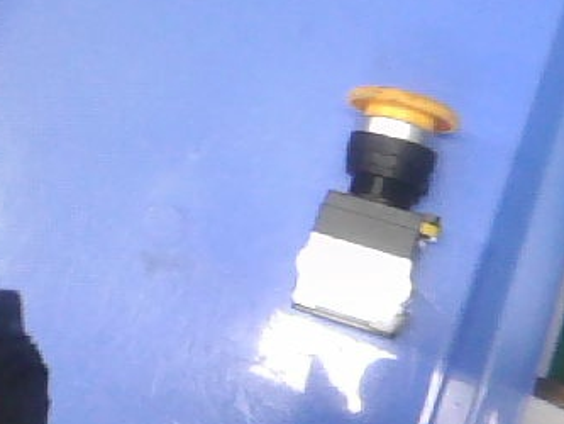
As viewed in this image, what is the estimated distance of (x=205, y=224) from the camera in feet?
0.97

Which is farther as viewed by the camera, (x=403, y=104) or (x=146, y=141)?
(x=146, y=141)

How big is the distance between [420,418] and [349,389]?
0.081ft

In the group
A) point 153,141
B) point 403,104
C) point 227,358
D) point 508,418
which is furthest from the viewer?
point 153,141

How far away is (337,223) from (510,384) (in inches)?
2.75

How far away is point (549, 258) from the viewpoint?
24.0 centimetres

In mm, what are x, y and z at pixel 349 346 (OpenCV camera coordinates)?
(23, 45, 278)

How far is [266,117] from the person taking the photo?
301mm

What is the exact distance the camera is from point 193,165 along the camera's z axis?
30.1 centimetres

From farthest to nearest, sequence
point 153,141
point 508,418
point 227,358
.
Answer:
1. point 153,141
2. point 227,358
3. point 508,418

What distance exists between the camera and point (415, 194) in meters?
0.26

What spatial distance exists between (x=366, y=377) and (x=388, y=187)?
0.06 meters

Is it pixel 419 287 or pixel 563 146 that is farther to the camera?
pixel 419 287

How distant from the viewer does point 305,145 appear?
296 millimetres

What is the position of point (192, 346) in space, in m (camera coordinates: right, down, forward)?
(-0.030, 0.045, 0.287)

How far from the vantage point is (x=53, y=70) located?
0.32 metres

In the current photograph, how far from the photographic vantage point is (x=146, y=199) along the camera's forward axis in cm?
30.1

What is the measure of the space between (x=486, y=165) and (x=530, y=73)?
0.04 metres

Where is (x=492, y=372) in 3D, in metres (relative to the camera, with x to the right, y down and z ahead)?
(0.061, 0.047, 0.242)

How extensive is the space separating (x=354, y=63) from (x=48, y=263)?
0.13m

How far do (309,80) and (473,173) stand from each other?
69mm

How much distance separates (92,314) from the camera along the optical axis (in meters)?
0.29

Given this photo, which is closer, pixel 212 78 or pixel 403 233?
pixel 403 233
